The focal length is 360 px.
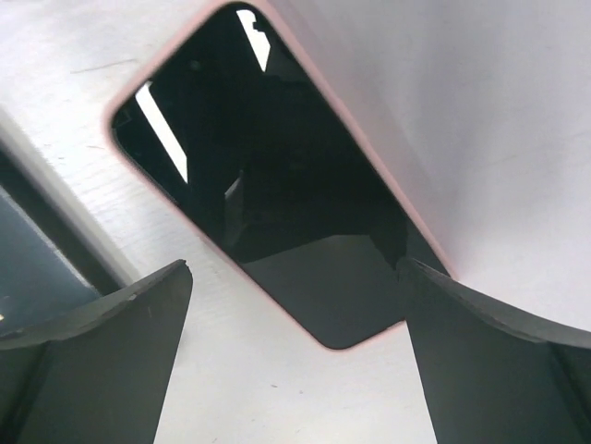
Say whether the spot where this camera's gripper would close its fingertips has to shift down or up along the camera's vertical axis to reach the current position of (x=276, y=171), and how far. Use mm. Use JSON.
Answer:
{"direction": "up", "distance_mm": 40}

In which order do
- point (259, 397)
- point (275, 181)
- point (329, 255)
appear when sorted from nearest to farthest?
1. point (275, 181)
2. point (329, 255)
3. point (259, 397)

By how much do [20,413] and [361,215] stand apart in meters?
0.126

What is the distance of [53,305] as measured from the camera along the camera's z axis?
0.557 ft

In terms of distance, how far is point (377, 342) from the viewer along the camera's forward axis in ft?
0.642

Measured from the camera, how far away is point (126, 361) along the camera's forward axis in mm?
95

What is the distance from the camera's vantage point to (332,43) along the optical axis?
0.412ft

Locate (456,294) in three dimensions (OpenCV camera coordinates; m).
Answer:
(0.046, 0.019, 0.103)

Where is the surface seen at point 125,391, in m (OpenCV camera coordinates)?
(-0.046, 0.044, 0.095)

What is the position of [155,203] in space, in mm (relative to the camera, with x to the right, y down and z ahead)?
(-61, -10, 155)

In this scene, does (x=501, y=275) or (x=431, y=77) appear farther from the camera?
(x=501, y=275)

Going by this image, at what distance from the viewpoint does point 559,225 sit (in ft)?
0.528

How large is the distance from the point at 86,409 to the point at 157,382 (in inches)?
1.56

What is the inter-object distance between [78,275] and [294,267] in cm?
9.9

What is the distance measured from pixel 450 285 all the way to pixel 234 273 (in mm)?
99

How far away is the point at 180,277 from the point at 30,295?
85 millimetres

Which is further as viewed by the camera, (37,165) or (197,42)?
(37,165)

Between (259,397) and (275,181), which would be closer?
(275,181)

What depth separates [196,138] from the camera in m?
0.140

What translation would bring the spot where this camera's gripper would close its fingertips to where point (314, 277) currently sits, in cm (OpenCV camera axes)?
(1.0, 0.6, 2.4)

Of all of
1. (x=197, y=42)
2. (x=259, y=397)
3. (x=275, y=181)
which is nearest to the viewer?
(x=197, y=42)

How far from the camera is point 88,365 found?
78 millimetres

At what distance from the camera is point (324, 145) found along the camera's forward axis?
0.140 metres

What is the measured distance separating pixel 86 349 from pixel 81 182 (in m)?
0.097

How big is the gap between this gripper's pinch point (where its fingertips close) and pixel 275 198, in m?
0.030

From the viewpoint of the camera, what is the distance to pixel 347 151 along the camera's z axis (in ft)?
0.466

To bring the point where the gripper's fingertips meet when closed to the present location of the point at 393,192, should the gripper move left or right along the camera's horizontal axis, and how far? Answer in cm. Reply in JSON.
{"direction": "right", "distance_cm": 4.3}
